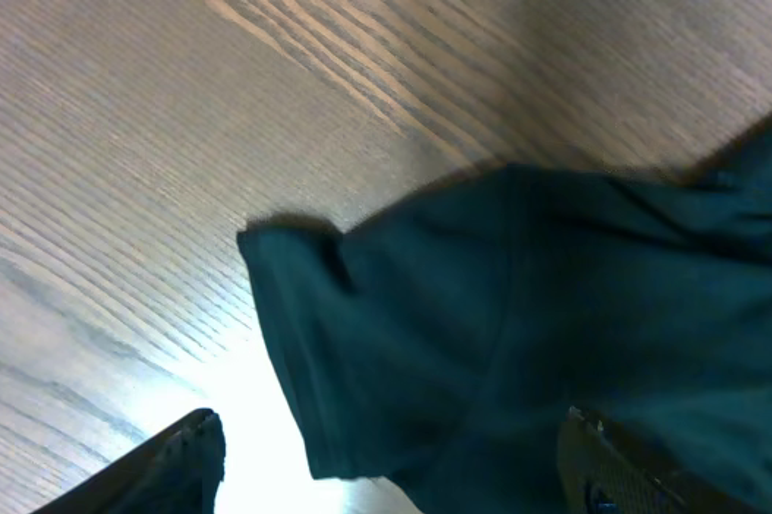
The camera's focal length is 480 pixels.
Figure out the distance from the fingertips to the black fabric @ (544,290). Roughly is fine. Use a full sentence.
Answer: The gap between the jaw tips and the black fabric @ (544,290) is about 0.20 metres.
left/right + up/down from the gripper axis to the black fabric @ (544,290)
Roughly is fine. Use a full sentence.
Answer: To line the gripper up with the black fabric @ (544,290) in its own frame, it should move 0.09 metres right and 0.06 metres down.
